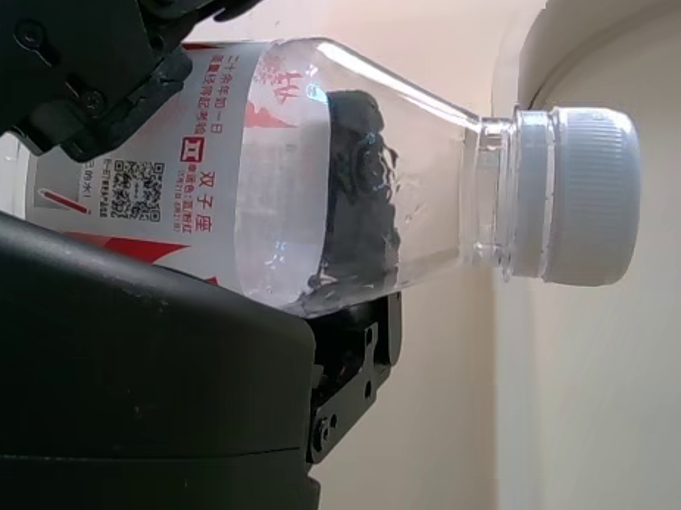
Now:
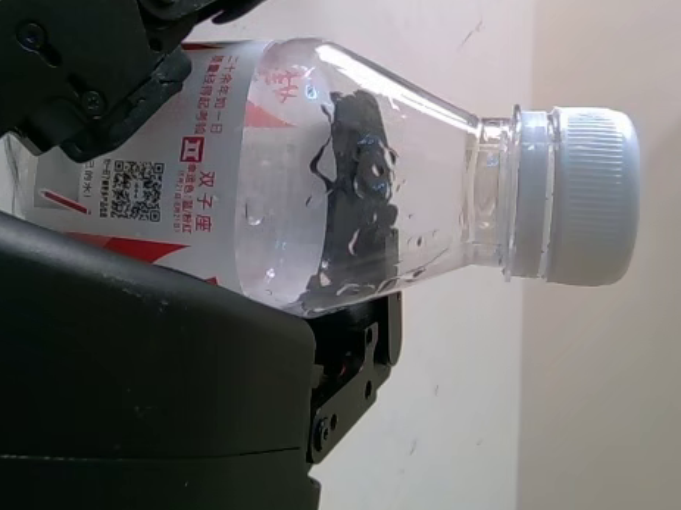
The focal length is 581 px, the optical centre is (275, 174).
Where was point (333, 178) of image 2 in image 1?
moved
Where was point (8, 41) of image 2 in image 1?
on the gripper
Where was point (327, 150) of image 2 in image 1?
moved
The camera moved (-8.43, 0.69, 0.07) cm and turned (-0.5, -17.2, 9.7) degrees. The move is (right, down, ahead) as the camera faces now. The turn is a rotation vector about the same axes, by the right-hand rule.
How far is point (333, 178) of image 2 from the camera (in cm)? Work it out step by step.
Same point in image 1: it moved, so can't triangulate
Estimated depth: about 10.3 cm
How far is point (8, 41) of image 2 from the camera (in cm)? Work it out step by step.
Same point in image 1: it moves with the camera, so can't triangulate
Estimated depth: about 7.5 cm
